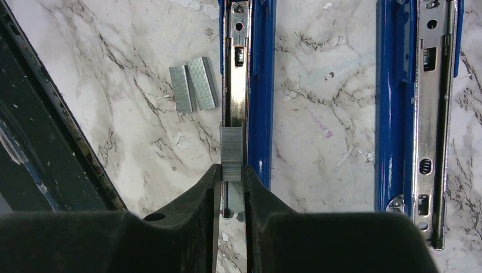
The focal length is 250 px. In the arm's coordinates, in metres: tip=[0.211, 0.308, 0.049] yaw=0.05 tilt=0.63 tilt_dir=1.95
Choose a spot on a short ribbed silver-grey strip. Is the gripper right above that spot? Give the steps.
Short ribbed silver-grey strip: at (198, 65)
Going straight down, the gripper lands at: (233, 169)
Offset right in the picture ≈ -0.031 m
Offset up in the picture ≈ 0.061 m
Picture right, in the arm's axes = (cos(yaw), sin(yaw)) = (cos(0.05), sin(0.05)) = (0.999, 0.050)
Picture up, in the arm's axes = (-sin(yaw), cos(yaw)) = (-0.050, 0.999)
Move = offset right * picture right + offset up * picture up = -0.031 * (0.999, 0.050) + 0.061 * (-0.050, 0.999) = (-0.034, 0.059) m
New position = tip + move = (0.211, 0.308) + (-0.034, 0.059) = (0.177, 0.367) m
Length of the move = sqrt((-0.034)^2 + 0.059^2) = 0.068 m
Lined up (within 0.02 m)? 0.068 >= 0.02, so no
